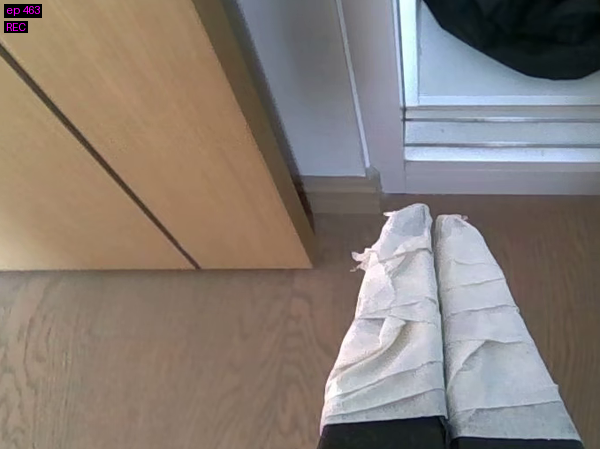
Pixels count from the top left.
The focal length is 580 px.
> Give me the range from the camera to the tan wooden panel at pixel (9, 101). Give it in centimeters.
Looks like 49.3 centimeters.
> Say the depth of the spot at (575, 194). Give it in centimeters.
It's roughly 77.2 centimeters from the lens.
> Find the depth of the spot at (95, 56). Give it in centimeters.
The depth is 43.5 centimeters.
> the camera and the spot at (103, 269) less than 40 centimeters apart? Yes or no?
no
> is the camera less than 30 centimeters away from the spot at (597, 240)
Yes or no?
no
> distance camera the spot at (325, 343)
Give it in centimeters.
Somewhere near 73.7 centimeters.
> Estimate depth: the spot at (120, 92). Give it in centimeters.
About 46.7 centimeters.
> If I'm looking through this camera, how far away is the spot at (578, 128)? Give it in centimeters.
Roughly 73.9 centimeters from the viewpoint.
